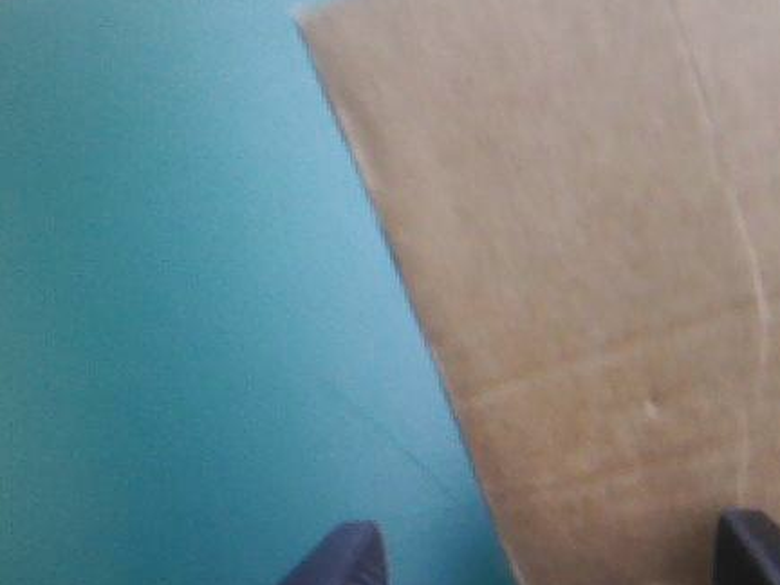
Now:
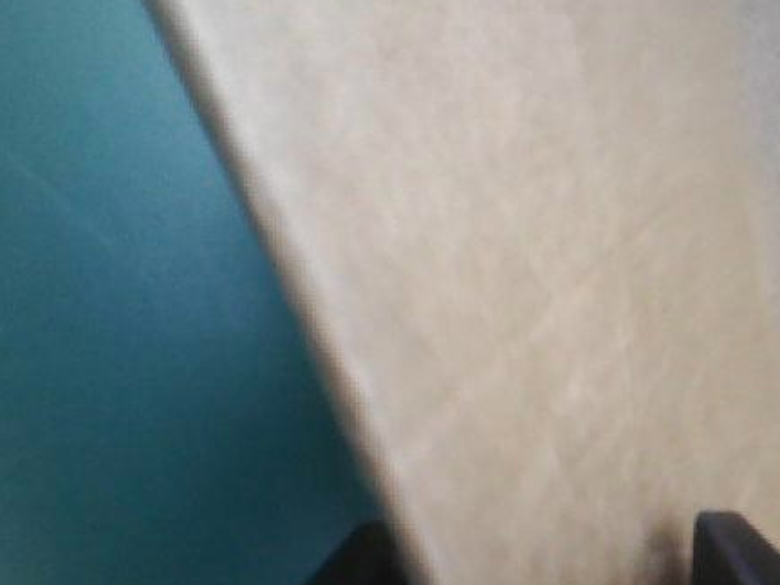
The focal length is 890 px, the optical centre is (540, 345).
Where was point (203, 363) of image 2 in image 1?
[455, 508]
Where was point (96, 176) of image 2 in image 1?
[393, 398]
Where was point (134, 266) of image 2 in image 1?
[414, 449]
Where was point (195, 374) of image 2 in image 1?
[451, 515]
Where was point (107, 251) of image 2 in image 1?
[399, 442]
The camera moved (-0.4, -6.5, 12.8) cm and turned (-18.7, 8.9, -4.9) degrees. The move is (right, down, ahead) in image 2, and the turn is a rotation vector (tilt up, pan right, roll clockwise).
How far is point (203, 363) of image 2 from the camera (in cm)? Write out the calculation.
Match in image 1: (455, 508)
Lens distortion: small
With the camera's turn undone = (455, 508) rotated by (18.7, -8.9, 4.9) degrees = (310, 201)
Disparity in y = 201 - 363 = -162 px
Pixels from centre = 201 - 345 = -144 px
Depth = (focal length * move down - pixels from centre * move ahead) / disparity = (890 * (-6.5) - (-144) * 12.8) / (-162) = (-5785 - (-1843.2)) / (-162) = -3941.8 / (-162) = 24.3 cm
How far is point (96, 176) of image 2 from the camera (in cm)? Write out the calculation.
Match in image 1: (393, 398)
Lens distortion: small
With the camera's turn undone = (393, 398) rotated by (18.7, -8.9, 4.9) degrees = (245, 77)
Disparity in x = 245 - 96 = 149 px
Pixels from centre = 245 - 540 = -295 px
Depth = (focal length * move right - pixels from centre * move ahead) / disparity = (890 * (-0.4) - (-295) * 12.8) / 149 = (-356 - (-3776)) / 149 = 3420 / 149 = 23.0 cm
